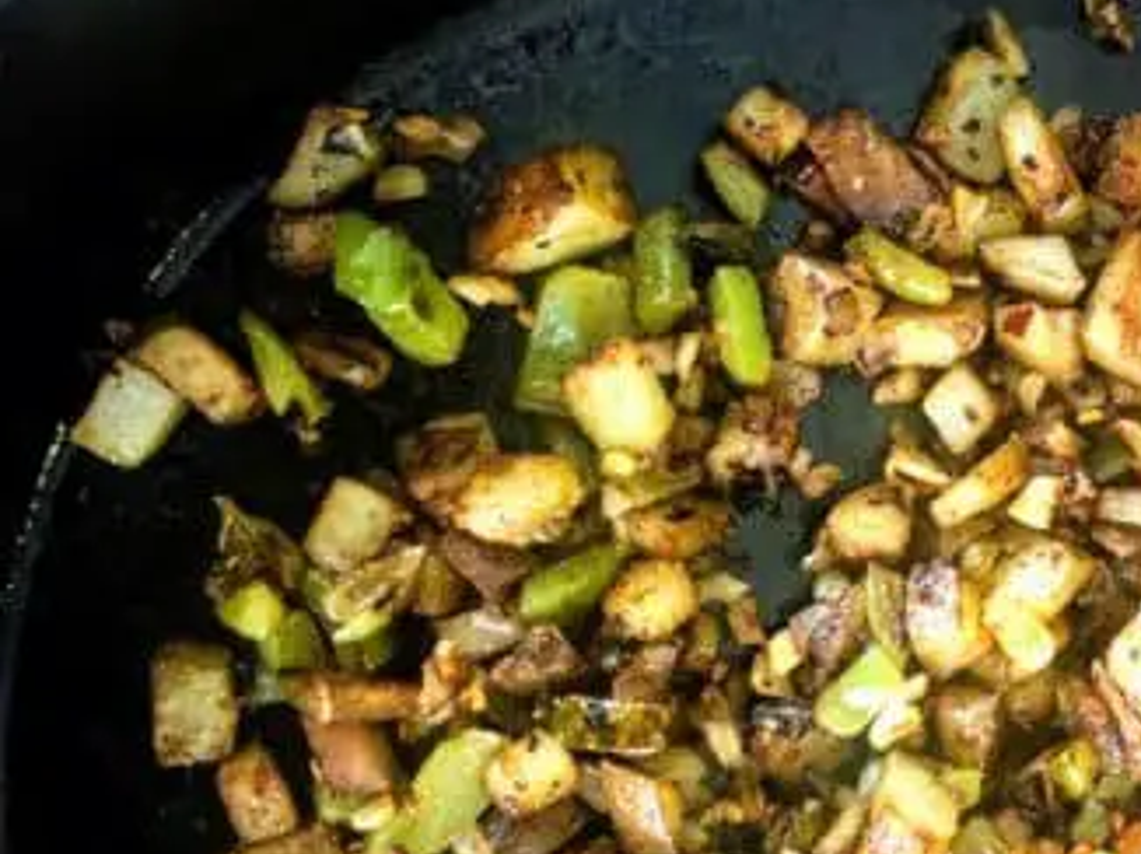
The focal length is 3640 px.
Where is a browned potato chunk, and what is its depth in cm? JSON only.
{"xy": [554, 211], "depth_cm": 54.0}
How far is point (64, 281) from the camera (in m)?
0.543
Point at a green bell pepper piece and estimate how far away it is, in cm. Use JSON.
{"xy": [397, 288], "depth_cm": 53.4}
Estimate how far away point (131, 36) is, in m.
0.520
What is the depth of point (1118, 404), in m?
0.551
